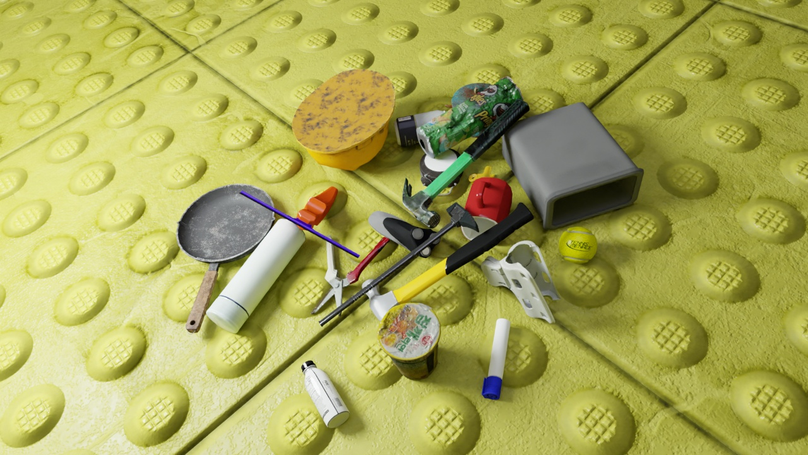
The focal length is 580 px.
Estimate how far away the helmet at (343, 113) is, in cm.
124.6
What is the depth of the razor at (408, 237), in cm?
110.8
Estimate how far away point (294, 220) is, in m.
1.116
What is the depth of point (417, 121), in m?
1.238
